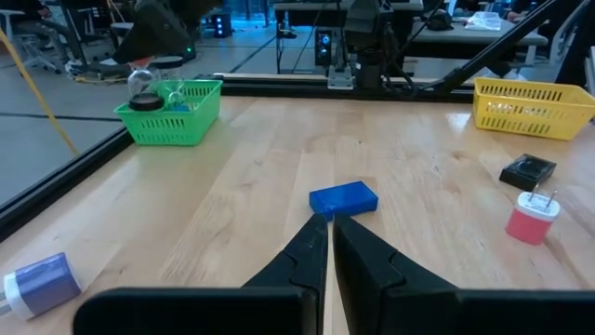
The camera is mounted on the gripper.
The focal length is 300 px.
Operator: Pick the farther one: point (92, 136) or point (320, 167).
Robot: point (92, 136)
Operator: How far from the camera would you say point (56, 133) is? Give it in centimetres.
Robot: roughly 240.9 centimetres
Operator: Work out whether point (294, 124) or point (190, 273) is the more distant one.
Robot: point (294, 124)
